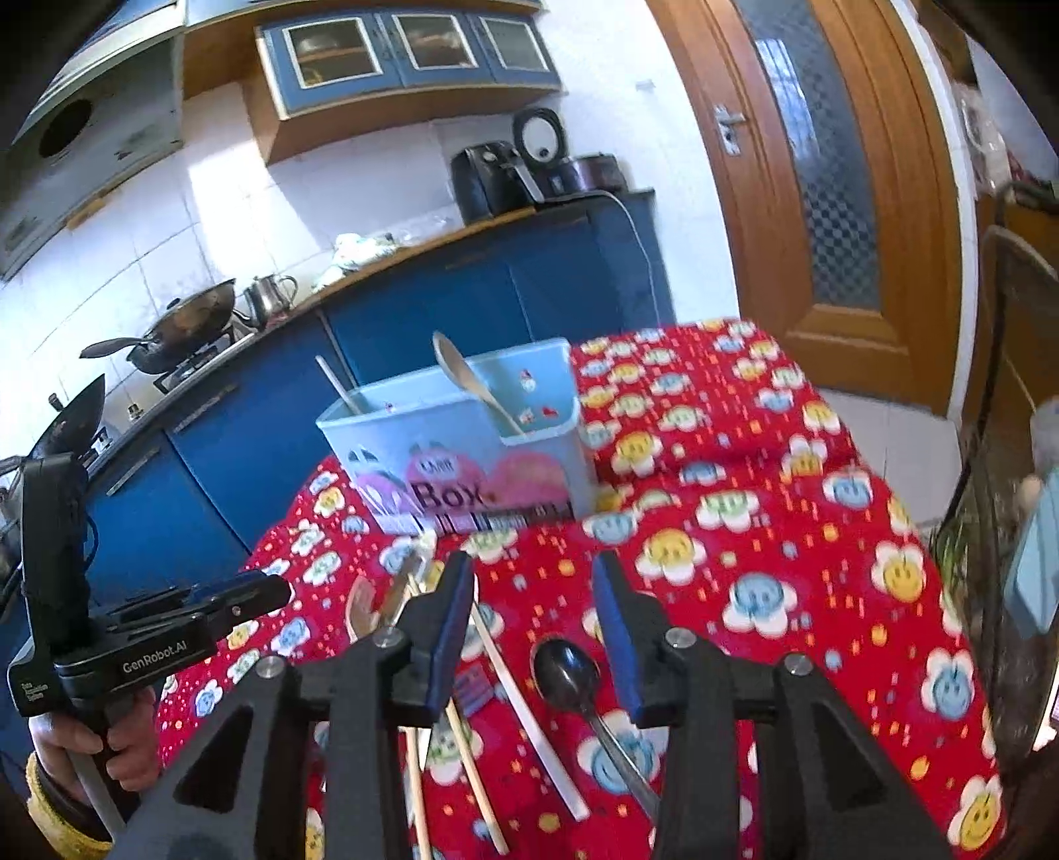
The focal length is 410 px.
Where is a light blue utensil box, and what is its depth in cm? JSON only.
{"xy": [428, 455], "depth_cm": 26.3}
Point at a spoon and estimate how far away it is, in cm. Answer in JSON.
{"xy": [564, 673], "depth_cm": 17.0}
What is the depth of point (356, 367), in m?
0.749
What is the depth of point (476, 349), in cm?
93.6
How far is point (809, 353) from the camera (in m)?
1.152
